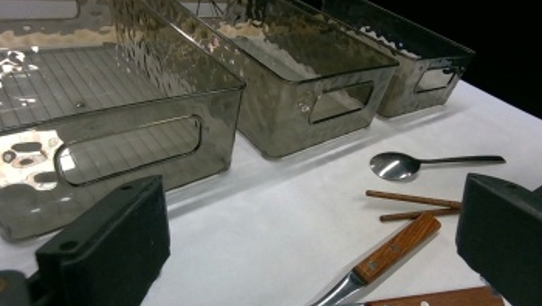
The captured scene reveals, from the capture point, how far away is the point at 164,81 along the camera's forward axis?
1.079 ft

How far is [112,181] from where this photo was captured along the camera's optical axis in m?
0.205

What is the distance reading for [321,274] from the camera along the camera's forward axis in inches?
8.30

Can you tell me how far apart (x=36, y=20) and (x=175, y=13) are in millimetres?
143

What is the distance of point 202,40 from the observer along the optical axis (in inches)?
12.66

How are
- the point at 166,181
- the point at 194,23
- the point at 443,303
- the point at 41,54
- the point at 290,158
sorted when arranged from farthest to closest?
the point at 41,54 → the point at 194,23 → the point at 290,158 → the point at 166,181 → the point at 443,303

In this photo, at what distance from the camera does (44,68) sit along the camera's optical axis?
34.0 cm

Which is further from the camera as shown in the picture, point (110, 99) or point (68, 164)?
point (110, 99)

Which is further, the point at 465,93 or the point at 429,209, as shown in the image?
the point at 465,93

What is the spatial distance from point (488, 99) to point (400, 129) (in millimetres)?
243

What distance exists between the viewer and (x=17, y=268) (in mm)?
180

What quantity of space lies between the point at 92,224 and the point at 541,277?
3.65 inches

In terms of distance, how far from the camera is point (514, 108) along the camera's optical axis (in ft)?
1.677

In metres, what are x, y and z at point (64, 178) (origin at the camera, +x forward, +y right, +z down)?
(0.185, -0.111, 0.014)

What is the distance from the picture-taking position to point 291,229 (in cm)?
23.6

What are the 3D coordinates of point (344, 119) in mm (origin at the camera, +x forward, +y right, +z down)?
(327, 72, -32)

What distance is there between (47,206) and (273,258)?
13.2cm

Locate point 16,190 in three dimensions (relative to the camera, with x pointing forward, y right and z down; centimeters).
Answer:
(17.2, -12.7, 1.9)

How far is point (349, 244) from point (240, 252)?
3.06 inches

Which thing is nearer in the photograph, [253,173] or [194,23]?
[253,173]

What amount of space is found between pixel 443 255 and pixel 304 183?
0.120 metres

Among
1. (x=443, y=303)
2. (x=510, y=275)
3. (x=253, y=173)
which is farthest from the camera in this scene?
(x=253, y=173)

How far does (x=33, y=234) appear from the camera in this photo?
0.192 m
